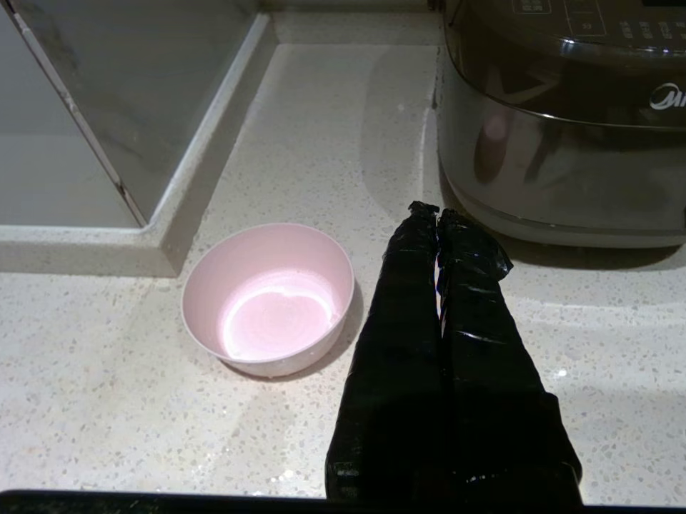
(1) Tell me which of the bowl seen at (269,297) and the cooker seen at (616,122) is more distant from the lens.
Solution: the bowl
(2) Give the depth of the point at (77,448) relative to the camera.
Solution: 31.9 cm
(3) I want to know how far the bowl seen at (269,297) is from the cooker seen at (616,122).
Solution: 26.9 cm
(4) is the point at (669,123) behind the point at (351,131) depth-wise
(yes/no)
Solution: no
